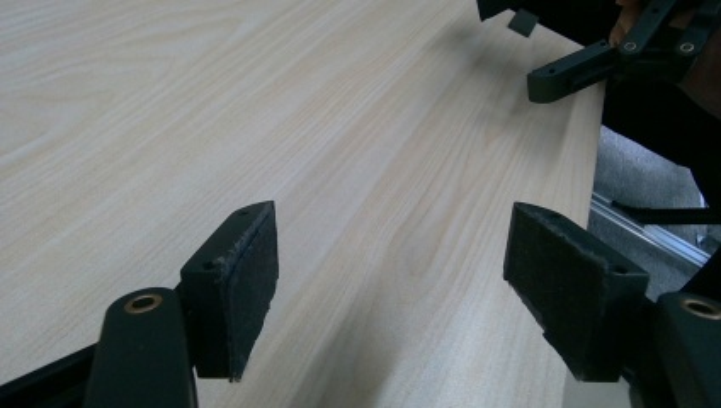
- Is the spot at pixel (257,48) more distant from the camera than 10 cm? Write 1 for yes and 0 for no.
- 1
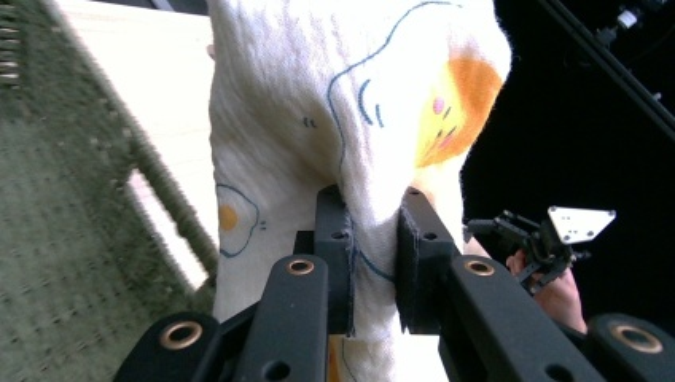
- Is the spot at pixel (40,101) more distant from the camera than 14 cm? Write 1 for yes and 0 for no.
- 1
